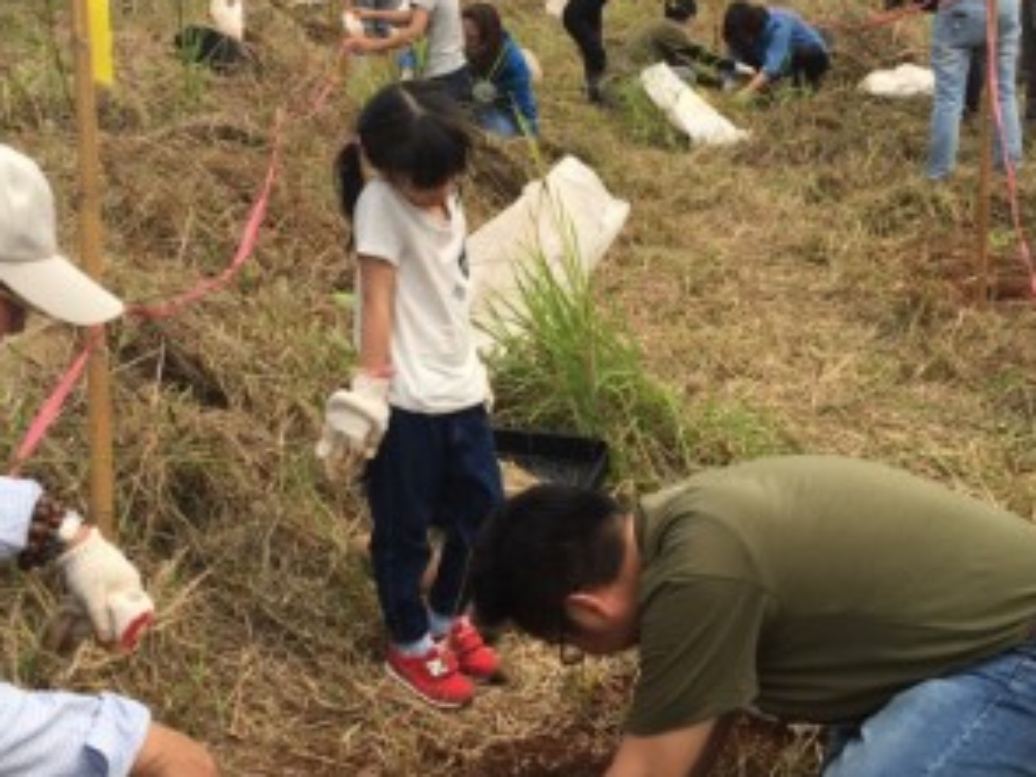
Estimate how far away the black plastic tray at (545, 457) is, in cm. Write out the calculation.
Edge pixels: (496, 450), (611, 464)
Actual span ~ 27.8 cm
Span in pixels = sqrt((611 - 496)**2 + (464 - 450)**2) = 116 px
Focal length ~ 1420 px
Depth = focal length * actual span / span in pixels = 1420 * 27.8 / 116 = 340.3 cm
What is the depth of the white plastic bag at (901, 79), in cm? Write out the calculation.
Edge pixels: (859, 83), (934, 83)
Actual span ~ 36.1 cm
Span in pixels = 934 - 859 = 75 px
Depth = focal length * actual span / span in pixels = 1420 * 36.1 / 75 = 683.5 cm
